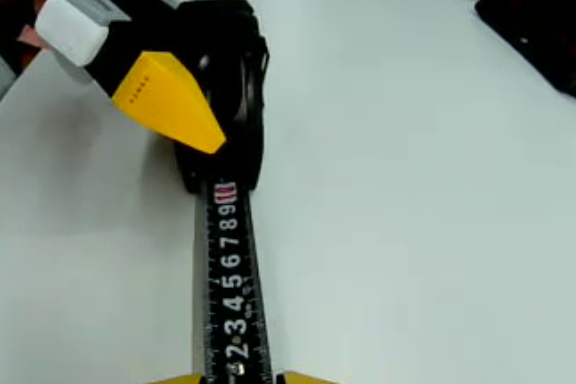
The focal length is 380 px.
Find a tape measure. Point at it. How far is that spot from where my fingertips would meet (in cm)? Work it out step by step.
Where the fingertips would meet: pixel (255, 357), depth ≈ 12.5 cm
Tape measure: pixel (234, 334), depth ≈ 12.2 cm
Ahead = object depth − fingertip depth = 12.2 − 12.5 = -0.3 cm
Right of the fingertips ≈ -0.7 cm
Down from the fingertips ≈ -1.0 cm
Straight-line distance = √(ahead² + right² + down²) = √((-0.3)² + (-0.7)² + (-1.0)²) = 1.3 cm
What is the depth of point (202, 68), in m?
0.170
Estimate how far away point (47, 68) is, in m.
0.329
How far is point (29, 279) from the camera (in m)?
0.161
